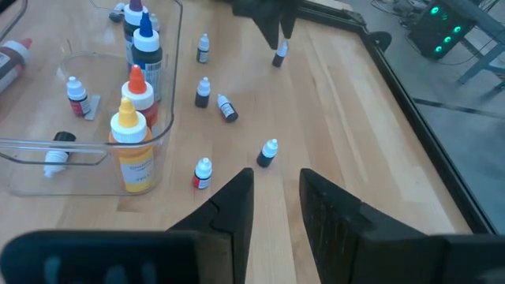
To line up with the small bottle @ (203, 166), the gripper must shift left.
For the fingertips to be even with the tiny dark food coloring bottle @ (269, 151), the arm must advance 7.8 inches.
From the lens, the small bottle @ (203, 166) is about 10.7 inches away.
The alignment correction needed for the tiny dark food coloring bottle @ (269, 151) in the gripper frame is 0.4 inches to the right and 2.7 inches down.
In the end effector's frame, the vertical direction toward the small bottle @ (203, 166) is down.
